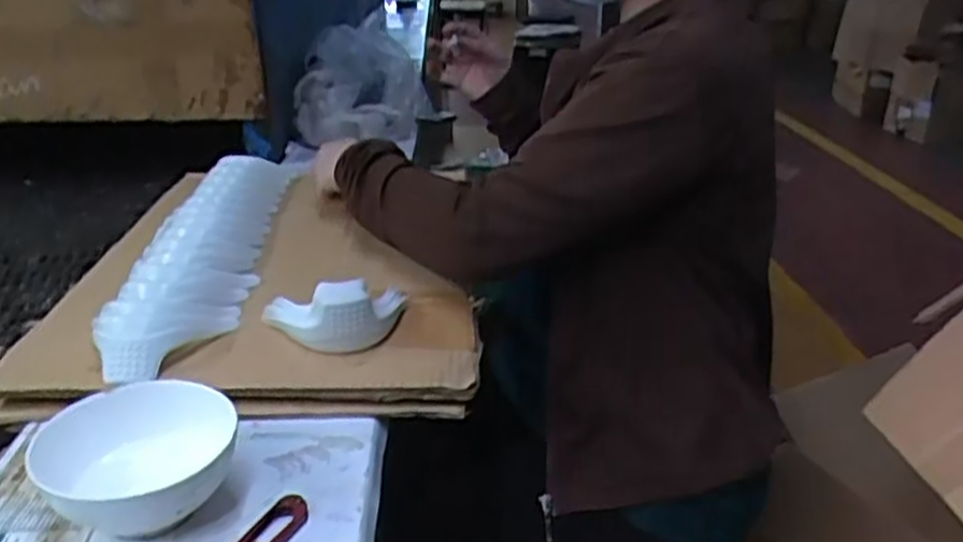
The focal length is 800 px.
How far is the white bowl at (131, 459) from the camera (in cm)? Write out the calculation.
Opposite edges: (25, 459), (231, 459)
Physical size: about 12.9 cm
Size in pixels = 231 - 25 = 206 px
Distance = focal length * physical size / size in pixels = 800 * 12.9 / 206 = 50.1 cm
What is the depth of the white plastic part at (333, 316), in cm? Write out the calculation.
Opposite edges: (261, 316), (400, 316)
Physical size: about 11.6 cm
Size in pixels = 400 - 261 = 139 px
Distance = focal length * physical size / size in pixels = 800 * 11.6 / 139 = 66.8 cm
